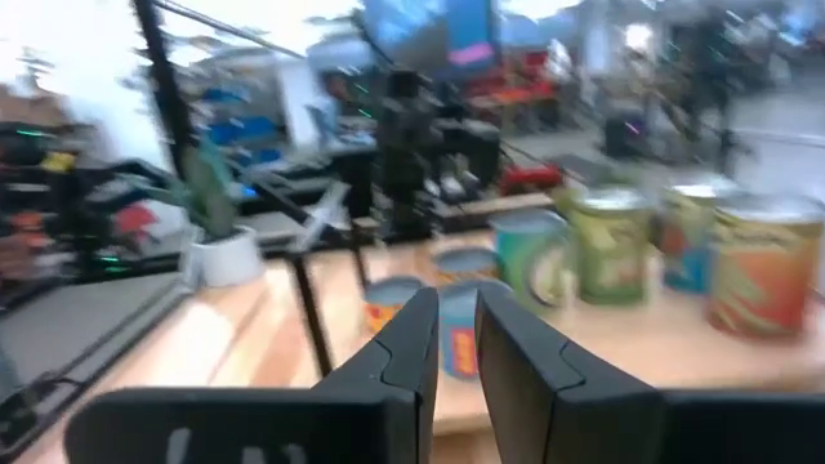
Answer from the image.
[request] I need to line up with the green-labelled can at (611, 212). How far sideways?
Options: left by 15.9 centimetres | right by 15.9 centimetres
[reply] right by 15.9 centimetres
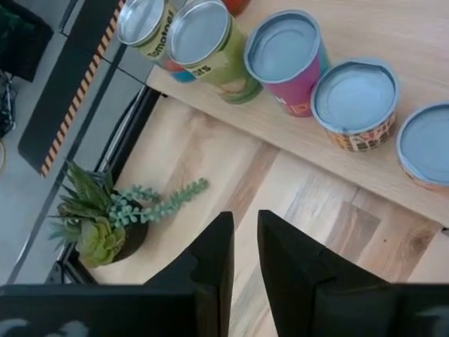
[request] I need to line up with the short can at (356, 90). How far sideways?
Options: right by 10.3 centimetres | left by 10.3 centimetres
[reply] right by 10.3 centimetres
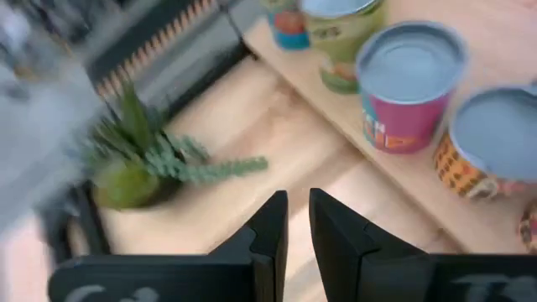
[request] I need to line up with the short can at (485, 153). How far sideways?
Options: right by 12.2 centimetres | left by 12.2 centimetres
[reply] right by 12.2 centimetres
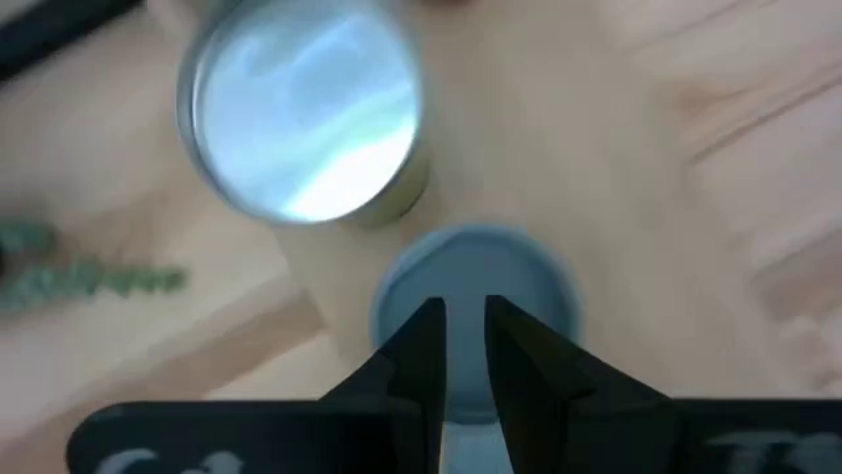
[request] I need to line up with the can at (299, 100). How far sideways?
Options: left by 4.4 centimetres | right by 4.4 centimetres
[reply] left by 4.4 centimetres
